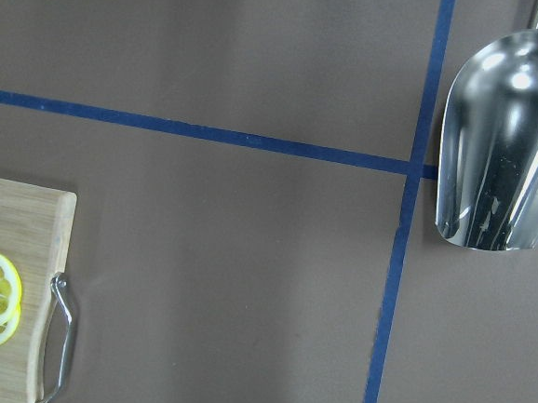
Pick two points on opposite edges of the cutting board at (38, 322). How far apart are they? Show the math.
Physical span ~ 16.1 cm
Edge pixels: (38, 186), (38, 398)
Span in pixels = 398 - 186 = 212 px
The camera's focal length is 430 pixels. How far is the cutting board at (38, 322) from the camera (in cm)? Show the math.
Distance from the camera = focal length * physical span / span in pixels = 430 * 16.1 / 212 = 32.7 cm
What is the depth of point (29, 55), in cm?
33.0
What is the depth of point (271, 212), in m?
0.323
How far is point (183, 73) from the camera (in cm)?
32.3
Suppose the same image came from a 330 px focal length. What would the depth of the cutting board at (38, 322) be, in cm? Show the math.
Distance from the camera = focal length * physical span / span in pixels = 330 * 16.1 / 212 = 25.1 cm
